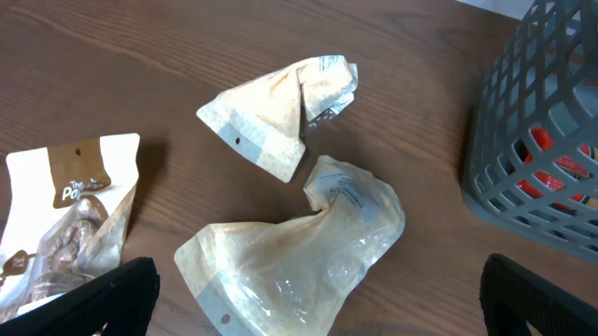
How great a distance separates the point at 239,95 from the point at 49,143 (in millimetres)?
222

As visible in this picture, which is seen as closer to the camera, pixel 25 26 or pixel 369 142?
pixel 369 142

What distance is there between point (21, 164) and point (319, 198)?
0.31 meters

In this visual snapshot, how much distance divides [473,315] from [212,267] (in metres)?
0.26

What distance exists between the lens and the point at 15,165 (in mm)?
312

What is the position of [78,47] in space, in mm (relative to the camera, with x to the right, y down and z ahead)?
(-304, -166, 409)

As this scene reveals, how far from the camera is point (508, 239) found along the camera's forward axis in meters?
0.33

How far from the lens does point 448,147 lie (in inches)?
15.12

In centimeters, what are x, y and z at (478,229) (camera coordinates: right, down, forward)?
(19.9, 6.8, 33.7)

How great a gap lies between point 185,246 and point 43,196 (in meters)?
0.19

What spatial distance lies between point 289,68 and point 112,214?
24.0 cm

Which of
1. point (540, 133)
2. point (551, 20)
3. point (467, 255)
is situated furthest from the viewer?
point (467, 255)

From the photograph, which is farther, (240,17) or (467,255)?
(240,17)

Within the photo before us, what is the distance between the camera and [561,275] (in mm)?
320

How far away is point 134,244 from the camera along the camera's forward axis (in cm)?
30.1

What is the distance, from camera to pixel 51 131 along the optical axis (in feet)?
1.14

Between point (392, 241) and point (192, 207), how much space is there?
21.0 centimetres

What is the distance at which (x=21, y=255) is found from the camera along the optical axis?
0.28 metres

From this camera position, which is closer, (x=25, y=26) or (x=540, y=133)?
(x=540, y=133)

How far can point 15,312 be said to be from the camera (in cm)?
25.5

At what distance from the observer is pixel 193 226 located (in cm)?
31.3

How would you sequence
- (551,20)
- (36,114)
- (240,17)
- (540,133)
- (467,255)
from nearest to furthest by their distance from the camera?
1. (540,133)
2. (551,20)
3. (467,255)
4. (36,114)
5. (240,17)

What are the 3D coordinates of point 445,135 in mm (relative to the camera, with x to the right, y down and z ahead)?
(187, -42, 392)
